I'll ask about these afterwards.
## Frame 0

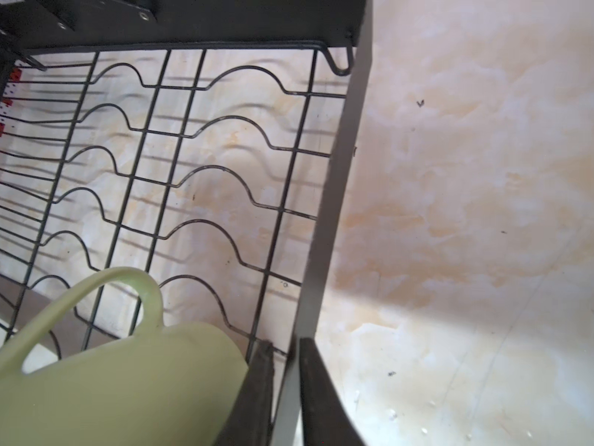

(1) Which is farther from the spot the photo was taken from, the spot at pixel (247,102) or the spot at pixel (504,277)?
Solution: The spot at pixel (247,102) is further away.
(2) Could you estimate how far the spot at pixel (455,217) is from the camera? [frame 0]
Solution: Somewhere near 5.9 inches.
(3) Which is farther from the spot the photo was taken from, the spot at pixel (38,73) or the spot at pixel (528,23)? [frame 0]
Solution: Farther: the spot at pixel (38,73)
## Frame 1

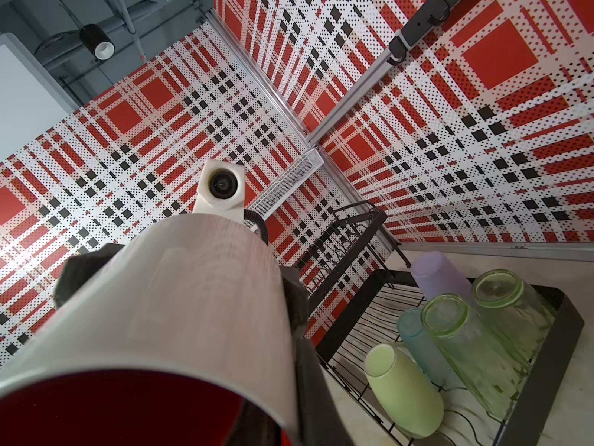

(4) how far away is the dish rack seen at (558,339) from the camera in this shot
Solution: The dish rack seen at (558,339) sits about 13.2 inches away.
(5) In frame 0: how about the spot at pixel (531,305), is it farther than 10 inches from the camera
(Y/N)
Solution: N
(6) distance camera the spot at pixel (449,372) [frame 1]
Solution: About 16.7 inches.
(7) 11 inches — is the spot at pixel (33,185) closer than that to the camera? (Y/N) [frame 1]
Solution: N
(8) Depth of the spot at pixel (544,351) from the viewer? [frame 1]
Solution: 12.8 inches, roughly.
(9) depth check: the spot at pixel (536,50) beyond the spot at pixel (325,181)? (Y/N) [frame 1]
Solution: N
